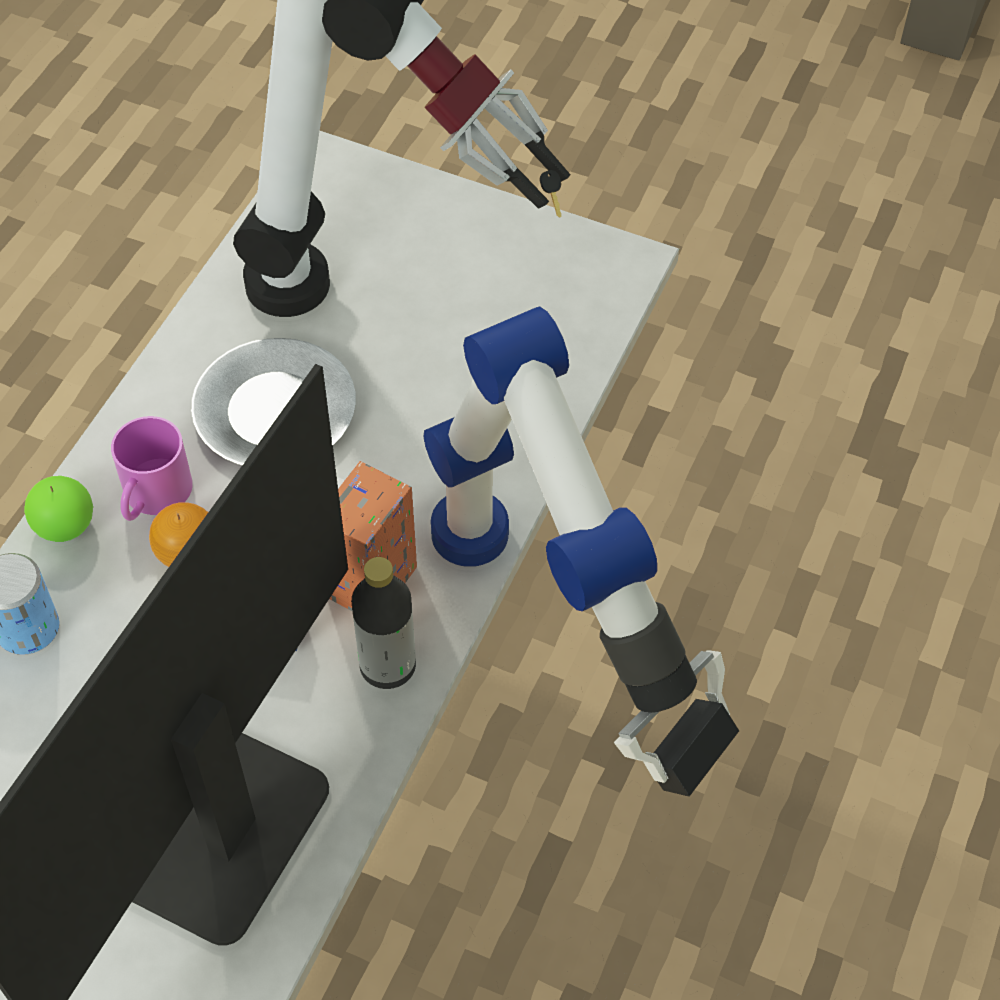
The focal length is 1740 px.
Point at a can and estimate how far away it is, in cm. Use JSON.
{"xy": [25, 606], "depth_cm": 192.6}
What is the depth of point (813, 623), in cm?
304.1
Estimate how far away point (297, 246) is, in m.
2.195
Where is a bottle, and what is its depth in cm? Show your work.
Position in the image: (383, 626)
Endpoints: (354, 626), (412, 619)
Size in the image = √((412 - 354)² + (626 - 619)²) = 58 px
True size ≈ 6.4 cm
Distance = focal length · true size / size in the image = 1740 · 6.4 / 58 = 192.0 cm
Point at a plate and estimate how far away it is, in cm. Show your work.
Position in the image: (262, 391)
Endpoints: (192, 415), (351, 379)
Size in the image = √((351 - 192)² + (415 - 379)²) = 163 px
True size ≈ 20.5 cm
Distance = focal length · true size / size in the image = 1740 · 20.5 / 163 = 218.8 cm
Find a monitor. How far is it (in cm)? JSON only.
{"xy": [180, 732], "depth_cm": 164.0}
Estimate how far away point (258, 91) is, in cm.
378.2
